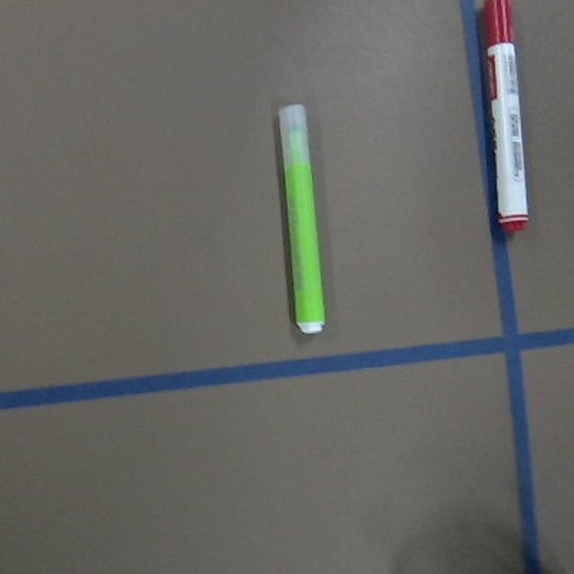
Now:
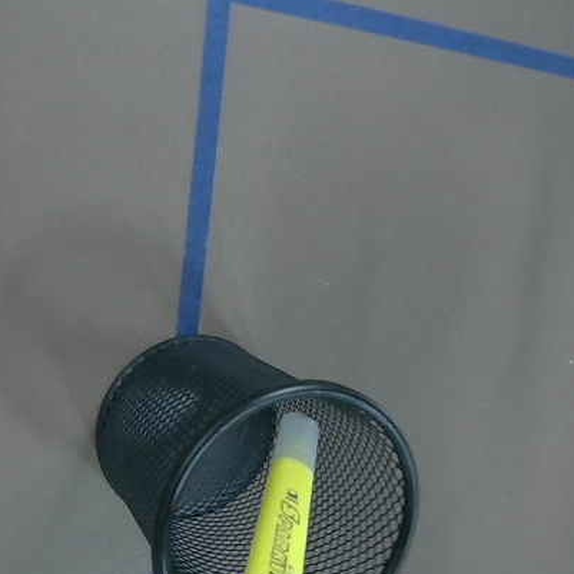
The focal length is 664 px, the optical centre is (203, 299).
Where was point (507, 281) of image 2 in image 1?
out of view
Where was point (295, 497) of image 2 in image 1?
out of view
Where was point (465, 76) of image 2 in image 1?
out of view
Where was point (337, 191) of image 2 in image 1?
out of view
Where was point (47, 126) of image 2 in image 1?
[423, 462]
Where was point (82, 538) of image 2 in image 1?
out of view
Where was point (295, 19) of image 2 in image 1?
[567, 345]
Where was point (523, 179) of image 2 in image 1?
out of view
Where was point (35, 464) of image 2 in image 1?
out of view
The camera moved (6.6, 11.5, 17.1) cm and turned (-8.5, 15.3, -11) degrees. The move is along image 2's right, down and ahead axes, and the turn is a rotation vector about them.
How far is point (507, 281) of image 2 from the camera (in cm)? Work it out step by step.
Match in image 1: out of view, so can't triangulate
Depth by eye: about 34.5 cm
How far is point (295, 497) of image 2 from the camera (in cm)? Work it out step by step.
Match in image 1: out of view, so can't triangulate
Depth by eye: about 19.9 cm
